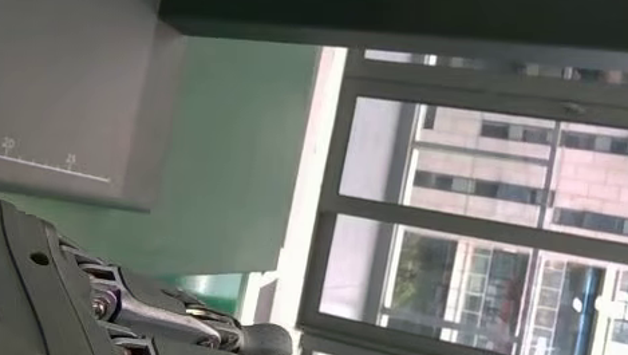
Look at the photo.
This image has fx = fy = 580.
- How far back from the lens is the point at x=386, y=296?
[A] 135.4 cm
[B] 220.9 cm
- B
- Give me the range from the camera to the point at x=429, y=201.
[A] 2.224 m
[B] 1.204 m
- A
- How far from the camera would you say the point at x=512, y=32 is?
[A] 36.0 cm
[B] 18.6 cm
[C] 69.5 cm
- A
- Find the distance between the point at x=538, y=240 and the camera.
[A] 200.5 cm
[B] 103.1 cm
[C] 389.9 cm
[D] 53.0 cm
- A
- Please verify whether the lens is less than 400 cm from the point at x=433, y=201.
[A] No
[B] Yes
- B
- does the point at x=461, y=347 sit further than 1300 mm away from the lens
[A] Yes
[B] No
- A
